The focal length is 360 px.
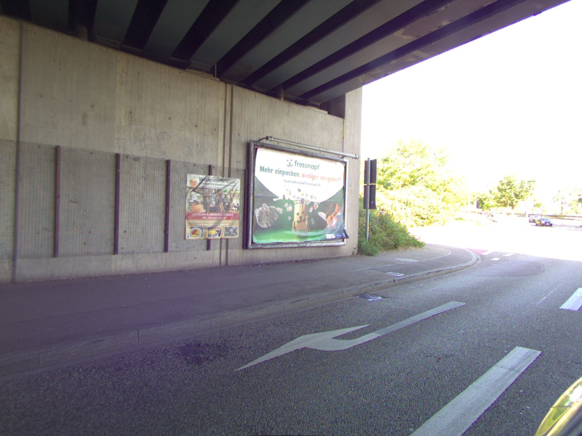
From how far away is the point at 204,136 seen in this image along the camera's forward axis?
28.3ft

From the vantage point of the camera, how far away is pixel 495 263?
12991mm

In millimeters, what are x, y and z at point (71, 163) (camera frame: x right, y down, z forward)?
(-4177, -992, 6780)

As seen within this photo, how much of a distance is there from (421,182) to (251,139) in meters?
51.3

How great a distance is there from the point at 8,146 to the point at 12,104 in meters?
0.72

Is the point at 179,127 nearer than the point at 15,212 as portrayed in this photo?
No

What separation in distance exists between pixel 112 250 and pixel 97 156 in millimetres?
1832

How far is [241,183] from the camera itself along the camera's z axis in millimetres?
9363

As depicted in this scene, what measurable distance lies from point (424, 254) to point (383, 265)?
386cm

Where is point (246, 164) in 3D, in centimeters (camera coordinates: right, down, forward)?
(-117, -135, 941)

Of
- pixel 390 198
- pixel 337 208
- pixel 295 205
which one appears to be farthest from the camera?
pixel 390 198

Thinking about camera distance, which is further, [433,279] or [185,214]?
[433,279]

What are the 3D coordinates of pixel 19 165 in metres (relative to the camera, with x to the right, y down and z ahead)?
(-4.79, -0.90, 6.28)

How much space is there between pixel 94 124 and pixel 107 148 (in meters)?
0.50

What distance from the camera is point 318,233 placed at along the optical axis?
36.2ft

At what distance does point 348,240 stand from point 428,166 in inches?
1929

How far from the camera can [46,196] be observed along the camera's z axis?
21.4ft

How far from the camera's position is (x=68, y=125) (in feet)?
22.2

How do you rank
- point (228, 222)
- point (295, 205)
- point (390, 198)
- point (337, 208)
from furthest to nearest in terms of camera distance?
point (390, 198) > point (337, 208) > point (295, 205) > point (228, 222)

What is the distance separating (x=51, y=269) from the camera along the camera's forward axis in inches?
261

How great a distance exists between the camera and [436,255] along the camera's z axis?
13209 mm

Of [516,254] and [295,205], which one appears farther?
[516,254]

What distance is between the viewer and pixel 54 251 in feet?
21.8
